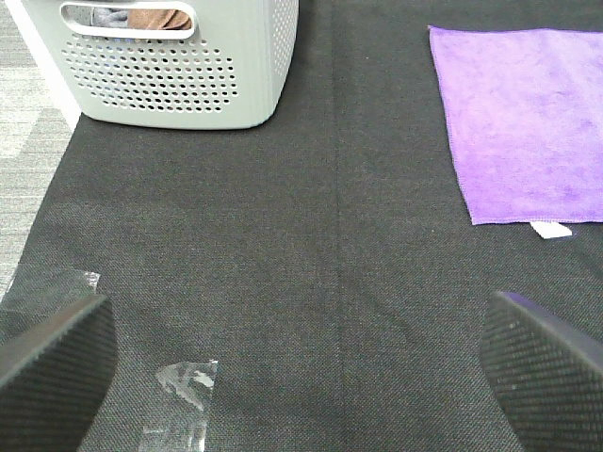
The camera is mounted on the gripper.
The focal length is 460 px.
**Question:** How far back from the lens is pixel (249, 105)? No need to be exact. Reply in plain English.
**Answer:** Close to 44 centimetres.

**Question:** distance from camera to pixel (101, 235)? No need to be exact. Reply in plain English.
**Answer:** Maybe 38 centimetres.

**Question:** Can you tell how far pixel (362, 298) is from the camera? No need to be exact. Reply in plain English.
**Answer:** Around 35 centimetres.

**Question:** Is pixel (122, 132) set back farther from the camera than pixel (505, 219)? True or false?
**Answer:** True

**Question:** Q: distance between pixel (101, 235) and pixel (249, 105)? No need to be exact. Reply in plain English.
**Answer:** ~17 centimetres

**Question:** Distance from camera: which is greater, pixel (80, 57) or pixel (571, 425)? Reply in plain English.
**Answer:** Pixel (80, 57) is the farther one.

**Question:** I want to know how far pixel (571, 425) is from pixel (505, 219). No need to be exact. Reply in plain English.
**Answer:** Approximately 32 centimetres.

